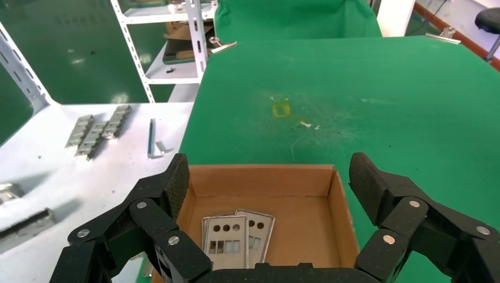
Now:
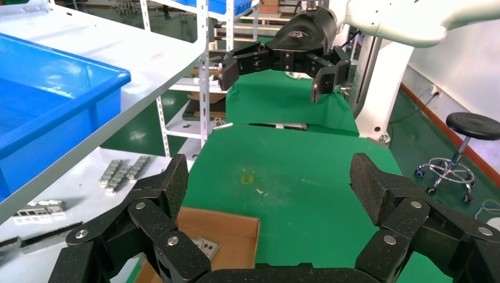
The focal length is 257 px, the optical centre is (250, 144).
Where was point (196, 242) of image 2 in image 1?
[235, 220]
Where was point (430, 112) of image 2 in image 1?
[440, 22]
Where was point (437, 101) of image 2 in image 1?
[449, 7]
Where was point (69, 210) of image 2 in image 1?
[29, 194]
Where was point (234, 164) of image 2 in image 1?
[256, 93]
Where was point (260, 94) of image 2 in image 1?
[258, 10]
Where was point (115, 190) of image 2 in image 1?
[90, 156]
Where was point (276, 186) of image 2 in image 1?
[327, 113]
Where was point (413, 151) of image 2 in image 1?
hidden
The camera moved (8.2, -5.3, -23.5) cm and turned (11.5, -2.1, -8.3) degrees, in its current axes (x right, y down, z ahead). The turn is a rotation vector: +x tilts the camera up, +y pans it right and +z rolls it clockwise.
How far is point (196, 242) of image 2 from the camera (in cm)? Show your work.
Same point in image 1: (235, 220)
Lens distortion: small
Corrected for the turn = (235, 220) rotated by (-11.5, 2.1, 8.3) degrees = (228, 277)
Parallax in y = 277 - 242 = 35 px
Pixels from centre = 277 - 144 = 133 px
Depth = (focal length × move down - pixels from centre × move ahead) / parallax = (257 × (-5.3) - 133 × (-23.5)) / 35 = (-1362.1 - (-3125.5)) / 35 = 1763.4 / 35 = 50.4 cm
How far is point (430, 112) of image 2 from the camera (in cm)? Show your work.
Same point in image 1: (440, 22)
Lens distortion: small
Corrected for the turn = (440, 22) rotated by (-11.5, 2.1, 8.3) degrees = (454, 105)
Parallax in x = 454 - 430 = 24 px
Pixels from centre = 454 - 250 = 204 px
Depth = (focal length × move right - pixels from centre × move ahead) / parallax = (257 × 8.2 - 204 × (-23.5)) / 24 = (2107.4 - (-4794)) / 24 = 6901.4 / 24 = 287.6 cm
